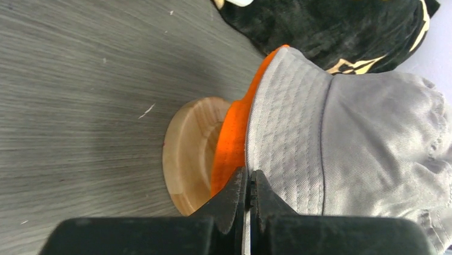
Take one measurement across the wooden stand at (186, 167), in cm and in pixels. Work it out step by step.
Actual size ≈ 12.3 cm
Edges: (178, 209), (202, 98)
Size in pixels = sqrt((202 - 178)^2 + (209 - 98)^2) = 114 px
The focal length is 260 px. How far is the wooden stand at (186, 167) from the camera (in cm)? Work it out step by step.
Distance = focal length * actual size / size in pixels = 260 * 12.3 / 114 = 28.1 cm
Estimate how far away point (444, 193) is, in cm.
16.1
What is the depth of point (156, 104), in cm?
26.3
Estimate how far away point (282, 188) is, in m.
0.15
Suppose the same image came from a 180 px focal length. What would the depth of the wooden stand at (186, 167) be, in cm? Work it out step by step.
Distance = focal length * actual size / size in pixels = 180 * 12.3 / 114 = 19.4 cm
